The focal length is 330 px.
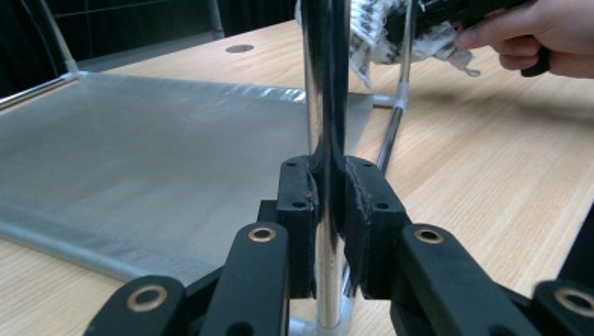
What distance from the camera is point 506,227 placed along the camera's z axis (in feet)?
0.684

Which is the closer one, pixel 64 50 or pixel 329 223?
pixel 329 223

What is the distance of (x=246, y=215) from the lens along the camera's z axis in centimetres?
23.2

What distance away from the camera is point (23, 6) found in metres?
1.367

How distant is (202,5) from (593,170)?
1889 millimetres

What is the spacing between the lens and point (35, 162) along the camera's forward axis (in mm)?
307

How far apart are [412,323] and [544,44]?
12.25 inches

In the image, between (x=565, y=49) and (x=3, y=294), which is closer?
(x=3, y=294)

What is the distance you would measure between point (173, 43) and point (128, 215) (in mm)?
1767

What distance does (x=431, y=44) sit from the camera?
31.1cm

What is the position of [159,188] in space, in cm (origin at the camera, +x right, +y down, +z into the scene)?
(-11.0, 1.6, 26.4)

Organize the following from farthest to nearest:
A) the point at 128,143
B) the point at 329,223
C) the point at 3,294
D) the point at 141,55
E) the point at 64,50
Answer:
the point at 141,55 → the point at 64,50 → the point at 128,143 → the point at 3,294 → the point at 329,223

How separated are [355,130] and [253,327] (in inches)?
11.23

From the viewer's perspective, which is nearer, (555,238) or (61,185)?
(555,238)

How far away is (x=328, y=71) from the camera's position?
0.076 meters

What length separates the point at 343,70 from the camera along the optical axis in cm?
7.7

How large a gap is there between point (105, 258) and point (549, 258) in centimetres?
26.7

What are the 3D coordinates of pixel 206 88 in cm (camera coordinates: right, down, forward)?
(-11.8, -10.5, 43.0)

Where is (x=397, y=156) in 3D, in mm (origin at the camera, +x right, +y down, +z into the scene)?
(85, -10, 279)

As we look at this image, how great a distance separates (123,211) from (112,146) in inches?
4.39

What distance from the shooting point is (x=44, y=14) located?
4.161 feet

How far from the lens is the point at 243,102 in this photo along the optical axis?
0.392 m

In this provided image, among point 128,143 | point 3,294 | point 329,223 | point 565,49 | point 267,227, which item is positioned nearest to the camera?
point 267,227
